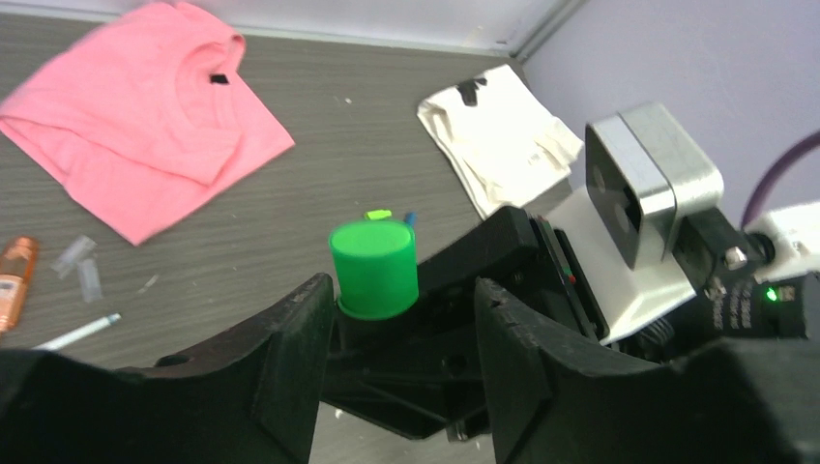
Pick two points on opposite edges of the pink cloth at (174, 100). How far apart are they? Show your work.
Actual span ~ 26.1 cm
Endpoints: (56, 179), (243, 55)
Apparent span = sqrt((243 - 56)**2 + (179 - 55)**2) = 224 px
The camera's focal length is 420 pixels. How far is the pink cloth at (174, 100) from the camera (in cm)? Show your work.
Depth = focal length * actual span / apparent span = 420 * 26.1 / 224 = 48.9 cm
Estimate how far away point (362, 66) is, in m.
0.646
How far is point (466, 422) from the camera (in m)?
0.192
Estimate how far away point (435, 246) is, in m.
0.593
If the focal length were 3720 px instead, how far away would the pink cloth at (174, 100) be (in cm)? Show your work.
Depth = focal length * actual span / apparent span = 3720 * 26.1 / 224 = 433.4 cm
